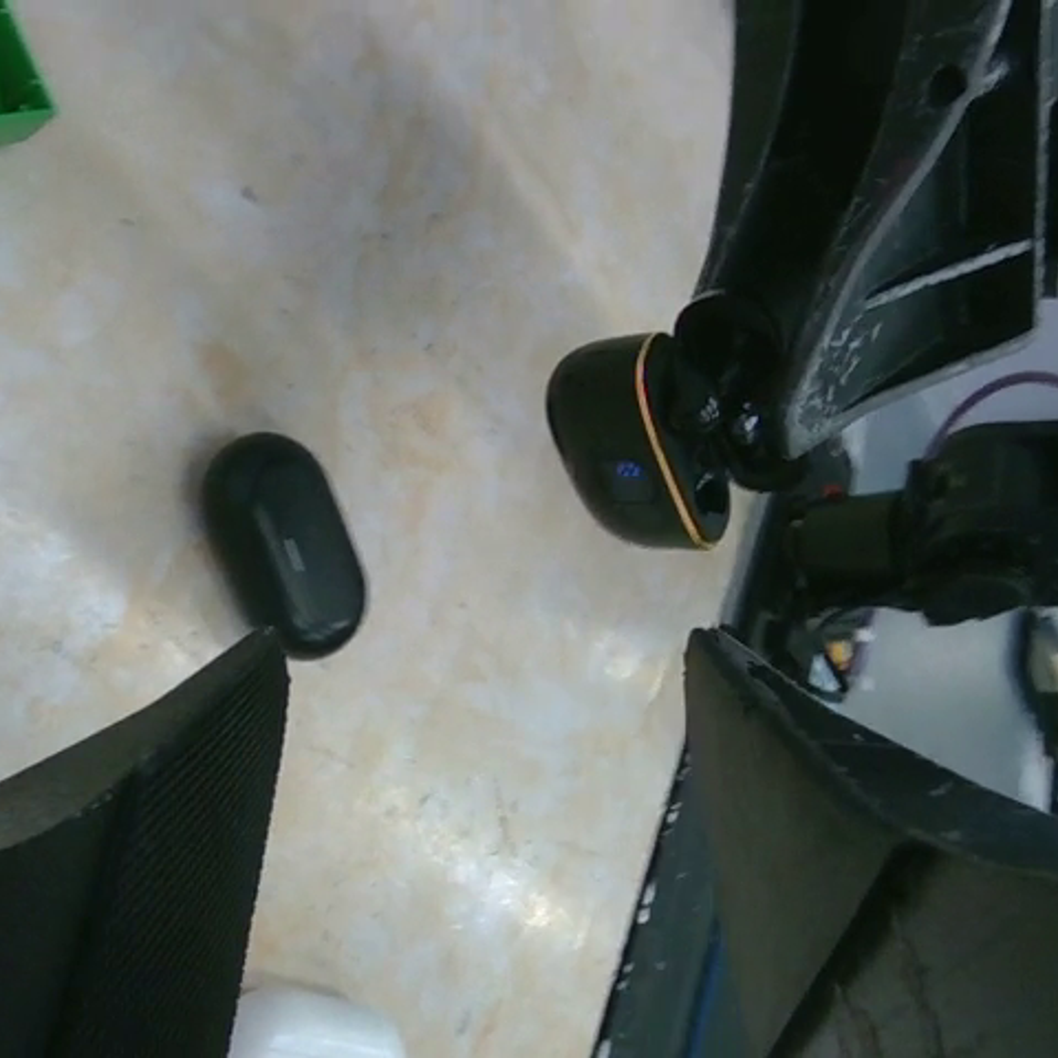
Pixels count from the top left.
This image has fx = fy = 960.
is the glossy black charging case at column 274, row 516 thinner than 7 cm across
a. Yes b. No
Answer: a.
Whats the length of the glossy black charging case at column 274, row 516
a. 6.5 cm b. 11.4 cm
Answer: a.
